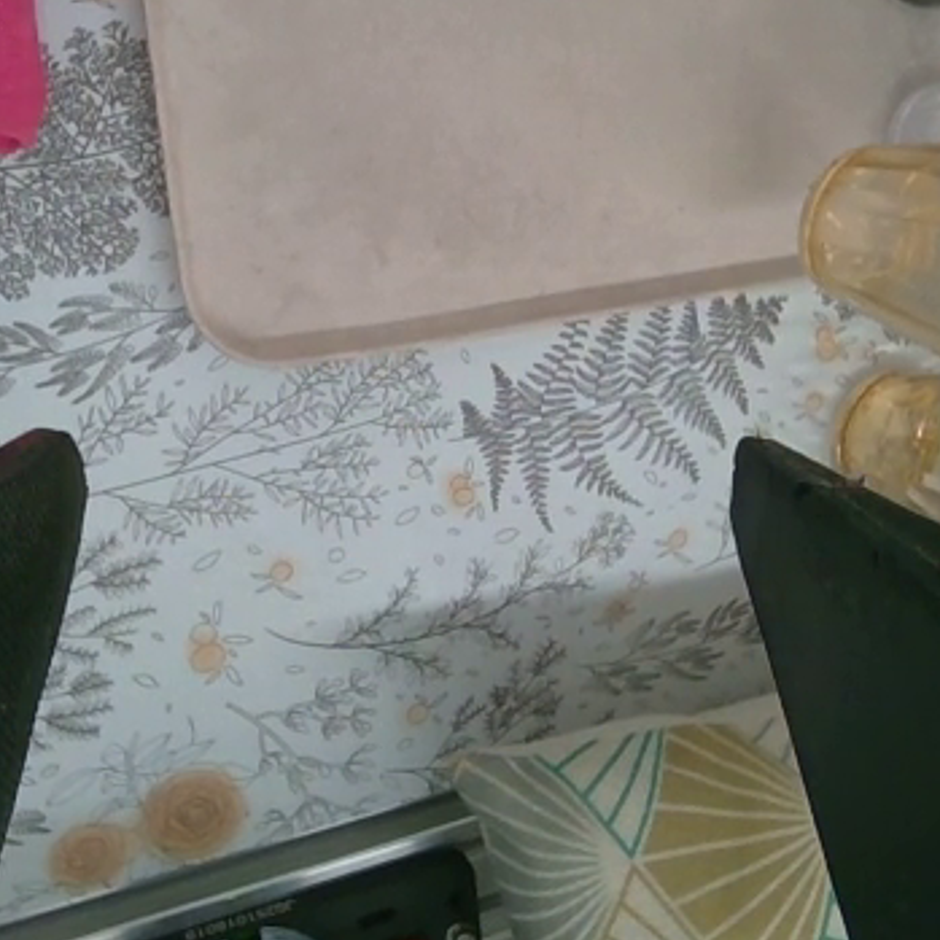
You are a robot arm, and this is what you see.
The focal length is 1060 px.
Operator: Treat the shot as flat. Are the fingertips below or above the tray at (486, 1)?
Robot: Below
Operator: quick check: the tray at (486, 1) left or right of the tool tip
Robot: Right
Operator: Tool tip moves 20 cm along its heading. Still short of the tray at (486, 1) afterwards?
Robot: Yes
